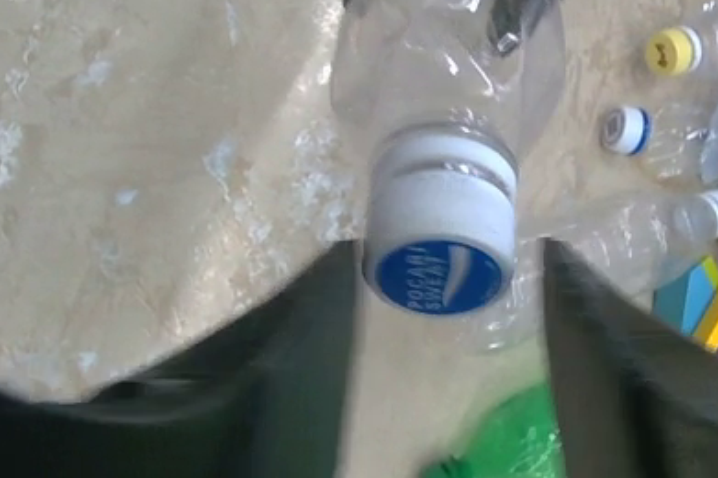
Query: Reading the picture as a north-up map, is the small white cap seen at (627, 127) further north than the green bottle seen at (511, 462)?
Result: yes
Query: If I flick the small white cap seen at (627, 127) sideways toward whichever left-or-right border of the image is farthest, does it go left or right?
Result: left
Query: With a dark bar growing down from the image's top, would the yellow cap seen at (671, 50) stay uncovered longer than the green bottle seen at (511, 462)?
Result: no
Query: If this photo is mirrored horizontally, which side of the green bottle seen at (511, 462) will the yellow cap seen at (671, 50) be on, right or left?
Result: left
Query: Would the small white cap seen at (627, 127) have to shift left in the image to move horizontally toward the green bottle seen at (511, 462)?
Result: yes
